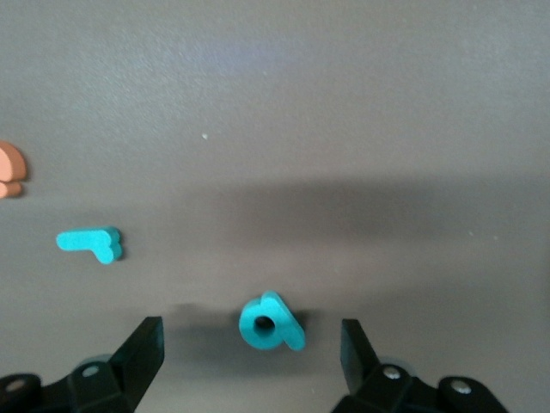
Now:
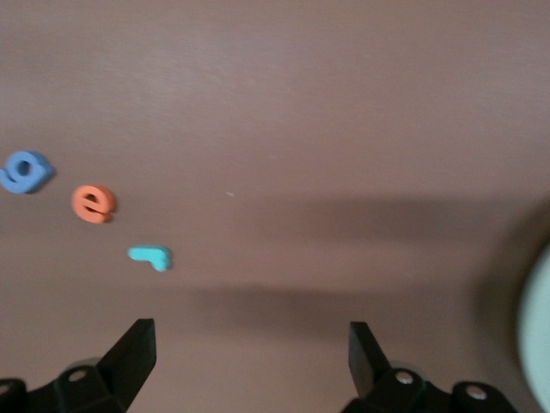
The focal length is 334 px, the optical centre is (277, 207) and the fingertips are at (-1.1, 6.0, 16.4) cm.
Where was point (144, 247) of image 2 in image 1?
[81, 231]
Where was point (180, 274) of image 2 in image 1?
[138, 268]
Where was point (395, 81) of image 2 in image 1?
out of view
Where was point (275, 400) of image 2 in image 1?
out of view
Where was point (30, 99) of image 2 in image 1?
out of view
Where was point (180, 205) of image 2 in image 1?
[129, 161]
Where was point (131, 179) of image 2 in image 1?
[49, 127]
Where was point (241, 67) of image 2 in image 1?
out of view
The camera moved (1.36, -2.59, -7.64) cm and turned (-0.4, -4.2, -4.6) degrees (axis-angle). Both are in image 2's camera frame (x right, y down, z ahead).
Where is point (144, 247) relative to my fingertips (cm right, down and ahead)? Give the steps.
In image 1: (81, 231)
Lens distortion: small
Without the rotation = (81, 231) rotated by (0.4, 4.2, 4.6) degrees = (112, 214)
Shift in y = 214 - 247 = -33 px
Pixels from centre = 214 - 207 = 7 px
Depth = (focal length * move down - pixels from centre * move ahead) / shift = (334 * (-2.59) - 7 * (-7.64)) / (-33) = (-865.06 - (-53.48)) / (-33) = -811.58 / (-33) = 24.6 cm
Right of the camera = (x - centre x) * depth / focal length = (144 - 277) * 24.6 / 334 = -9.8 cm
Down from the camera = (y - centre y) * depth / focal length = (247 - 207) * 24.6 / 334 = 2.9 cm
From the fingertips = (right, down, depth) - fingertips = (-9.8, 2.9, 24.6) - (-1.1, 6.0, 16.4) = (-8.7, -3.1, 8.2) cm
If I closed now, would that point be between the fingertips? no
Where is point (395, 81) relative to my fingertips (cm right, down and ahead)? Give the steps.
In image 1: out of view, so can't triangulate
Estimated depth: about 20.8 cm
Right of the camera: about 7.5 cm
Down from the camera: about -8.0 cm
From the fingertips = (right, down, depth) - fingertips = (7.5, -8.0, 20.8) - (-1.1, 6.0, 16.4) = (8.6, -14.0, 4.4) cm
If I closed now, would that point be between the fingertips? no
